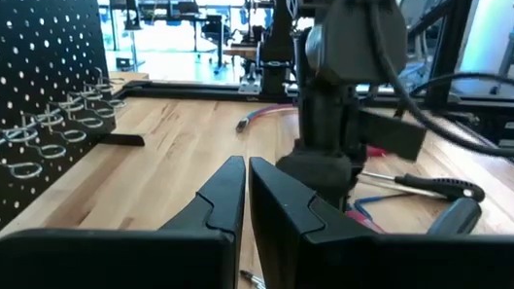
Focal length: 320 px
Robot: what's my move to the handle located at (455, 188) in my own frame, on all axes?
Answer: right by 29.4 cm, then down by 16.5 cm, then forward by 24.9 cm
